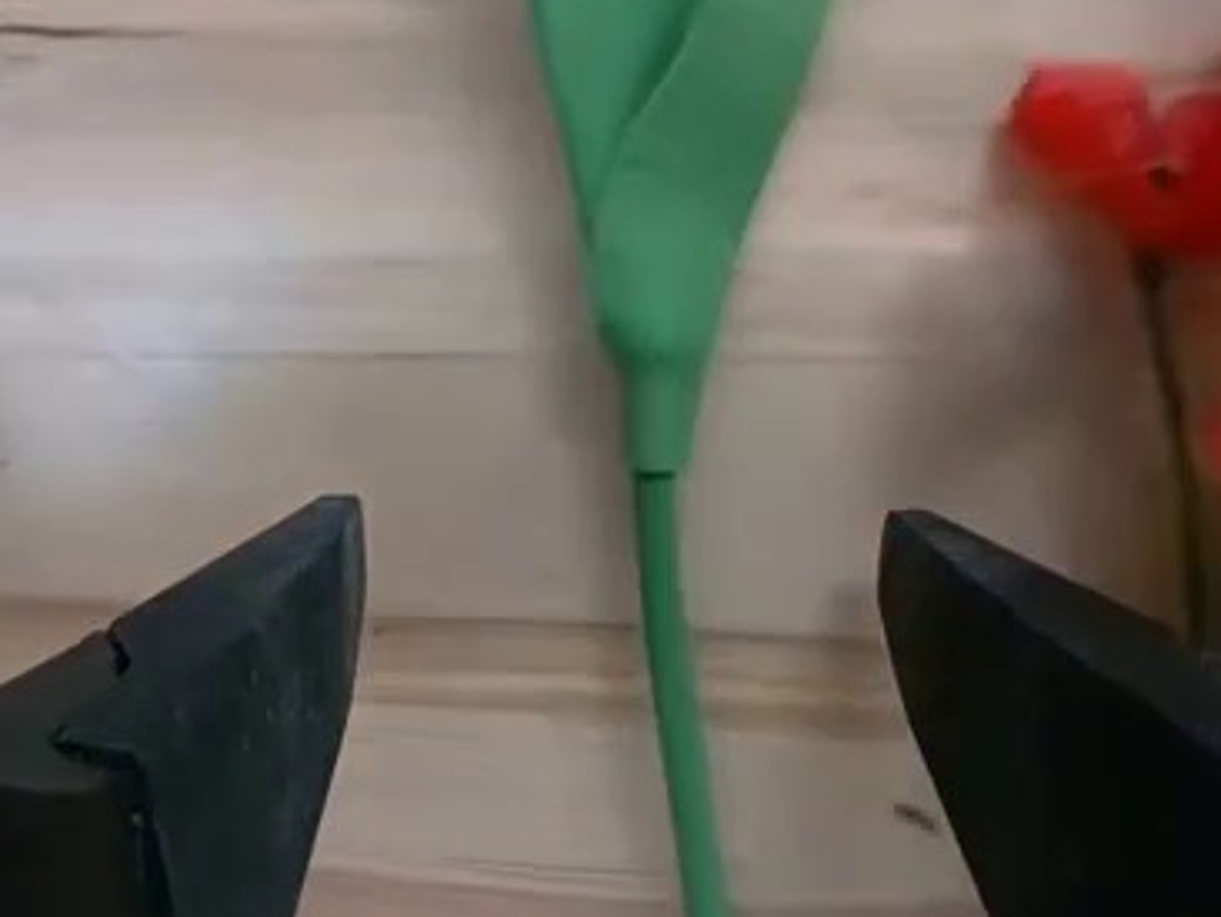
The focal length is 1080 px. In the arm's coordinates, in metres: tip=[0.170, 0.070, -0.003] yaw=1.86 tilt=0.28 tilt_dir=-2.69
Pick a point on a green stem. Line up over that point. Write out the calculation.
Green stem: pixel (665, 638)
Spot straight below the gripper: (640, 555)
Gap right in the image: about 0.003 m
Gap up in the image: about -0.009 m
Image right, in the arm's axes = (cos(yaw), sin(yaw)) = (cos(1.86), sin(1.86)) = (-0.285, 0.958)
Image up, in the arm's axes = (-sin(yaw), cos(yaw)) = (-0.958, -0.285)
Move = gap right * image right + gap up * image up = 0.003 * (-0.285, 0.958) + (-0.009) * (-0.958, -0.285) = (0.008, 0.005) m
Goal = tip + move = (0.170, 0.070) + (0.008, 0.005) = (0.178, 0.075) m
Length of the move = sqrt(0.008^2 + 0.005^2) = 0.009 m
Lined up before moving (within 0.02 m)? 0.009 < 0.02, so yes
